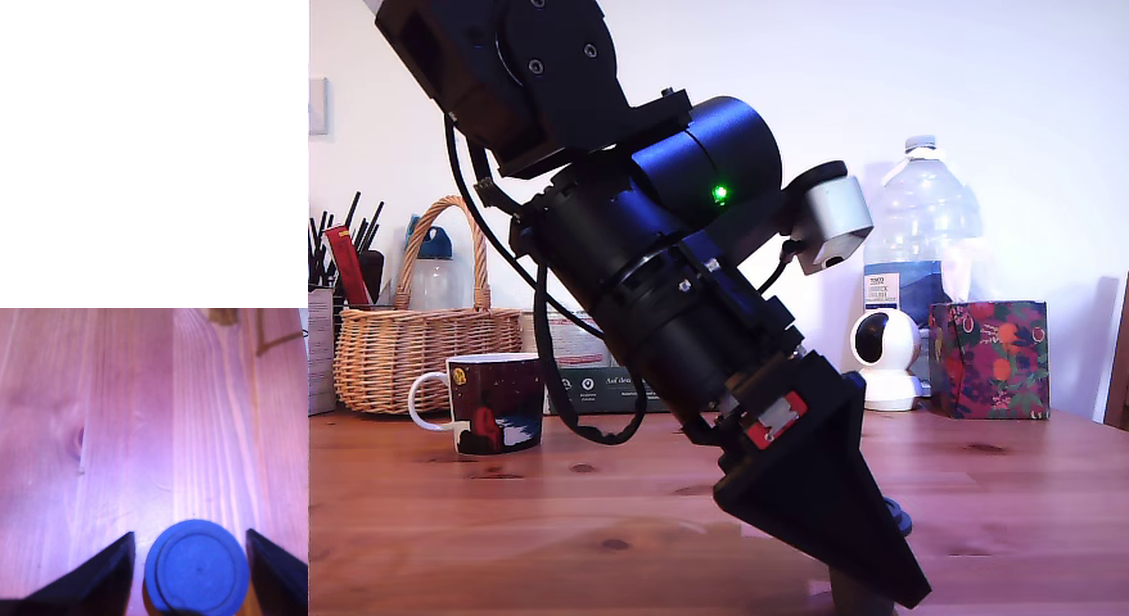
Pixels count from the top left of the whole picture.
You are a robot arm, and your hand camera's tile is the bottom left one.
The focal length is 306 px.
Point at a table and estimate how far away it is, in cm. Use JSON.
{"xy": [94, 443], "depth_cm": 15.8}
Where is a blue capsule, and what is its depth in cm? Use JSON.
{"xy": [197, 573], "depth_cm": 10.3}
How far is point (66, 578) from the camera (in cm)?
9.3
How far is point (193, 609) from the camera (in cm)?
9.8
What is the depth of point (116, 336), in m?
0.183
